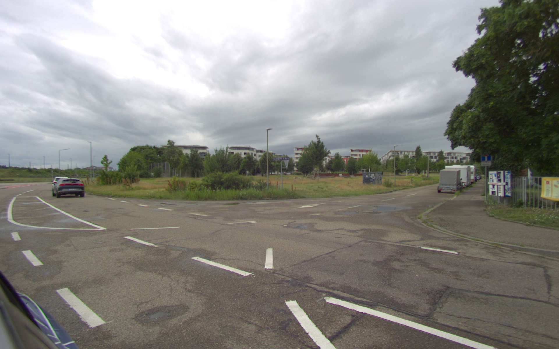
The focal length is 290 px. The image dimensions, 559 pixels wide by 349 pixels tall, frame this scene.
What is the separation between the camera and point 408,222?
9.60m

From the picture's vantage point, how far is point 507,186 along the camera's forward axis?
37.7 feet

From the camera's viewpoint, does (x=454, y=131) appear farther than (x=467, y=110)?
Yes

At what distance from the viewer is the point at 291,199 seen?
2032 cm

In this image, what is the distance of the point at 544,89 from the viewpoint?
11328mm

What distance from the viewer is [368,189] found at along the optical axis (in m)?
29.3

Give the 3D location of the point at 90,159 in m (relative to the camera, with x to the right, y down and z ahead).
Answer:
(-36.21, -2.61, 57.00)

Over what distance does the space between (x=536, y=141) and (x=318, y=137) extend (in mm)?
30585

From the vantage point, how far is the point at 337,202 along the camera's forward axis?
676 inches

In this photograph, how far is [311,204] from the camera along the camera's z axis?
625 inches

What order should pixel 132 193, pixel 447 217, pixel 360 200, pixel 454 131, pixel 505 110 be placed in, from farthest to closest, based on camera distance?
pixel 132 193, pixel 360 200, pixel 454 131, pixel 505 110, pixel 447 217

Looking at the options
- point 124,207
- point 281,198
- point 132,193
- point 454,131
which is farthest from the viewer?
point 132,193

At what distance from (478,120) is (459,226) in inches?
209

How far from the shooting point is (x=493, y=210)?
1062 centimetres

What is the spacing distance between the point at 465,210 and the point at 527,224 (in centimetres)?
331

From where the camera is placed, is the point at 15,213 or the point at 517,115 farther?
the point at 15,213

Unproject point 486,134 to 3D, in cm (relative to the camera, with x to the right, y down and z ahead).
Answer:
(818, -147, 1127)

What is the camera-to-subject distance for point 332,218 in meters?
10.5

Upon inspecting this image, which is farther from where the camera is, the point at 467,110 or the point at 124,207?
the point at 124,207

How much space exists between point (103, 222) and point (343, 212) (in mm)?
9149

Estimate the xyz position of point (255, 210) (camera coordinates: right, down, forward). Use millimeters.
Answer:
(-929, 1672, 13501)

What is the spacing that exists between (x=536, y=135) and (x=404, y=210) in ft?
21.2

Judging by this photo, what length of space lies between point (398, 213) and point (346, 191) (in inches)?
658
